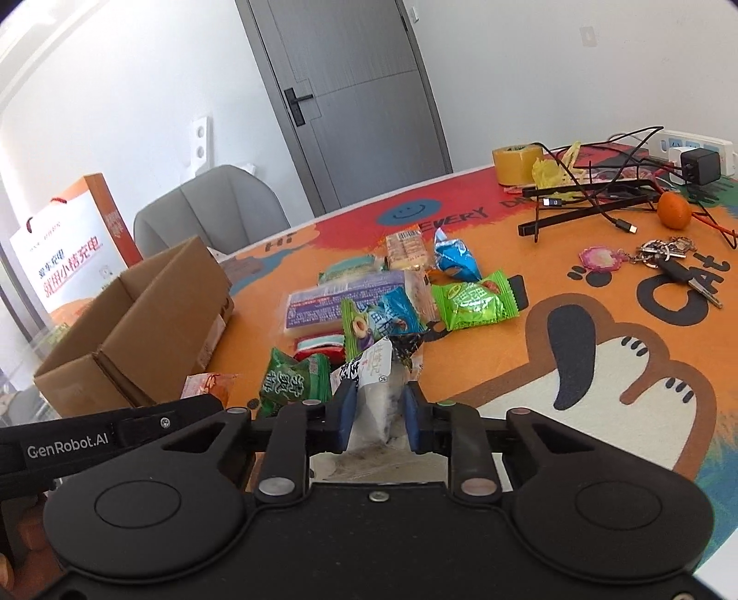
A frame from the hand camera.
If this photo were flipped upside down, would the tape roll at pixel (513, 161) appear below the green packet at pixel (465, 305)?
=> yes
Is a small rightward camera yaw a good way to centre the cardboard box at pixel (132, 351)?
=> no
